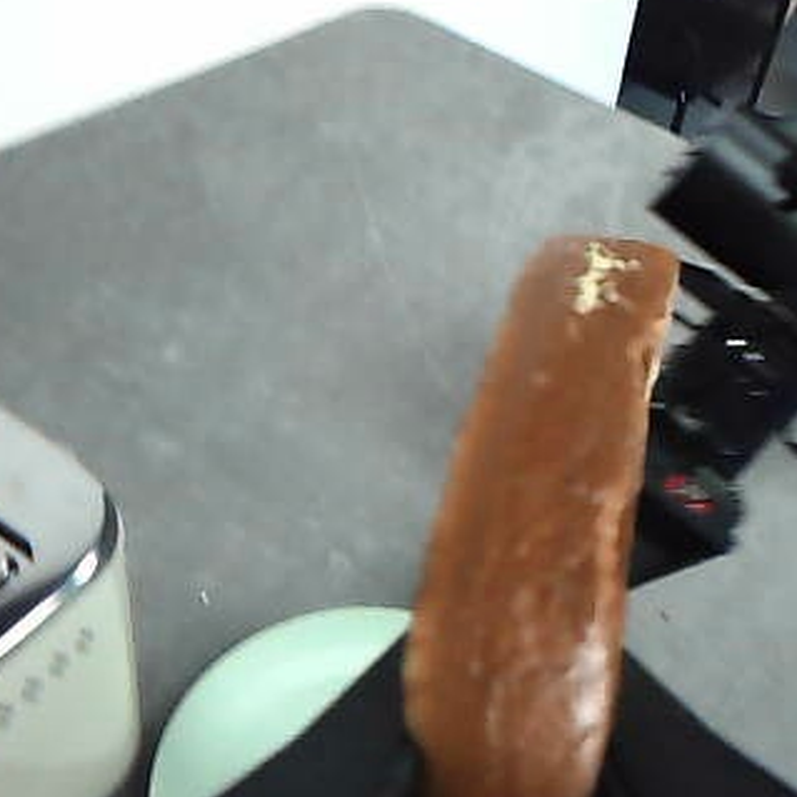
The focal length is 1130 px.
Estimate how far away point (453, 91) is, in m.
1.124
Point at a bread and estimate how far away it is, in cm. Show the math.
Location: (533, 600)
Opposite edges: (419, 587), (624, 621)
Size in the image = √((624 − 419)² + (621 − 587)²) = 208 px
Real size ≈ 1.7 cm
Depth = focal length × real size ÷ size in the image = 1130 × 1.7 ÷ 208 = 9.2 cm
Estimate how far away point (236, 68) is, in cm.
109.5
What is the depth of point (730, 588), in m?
0.706
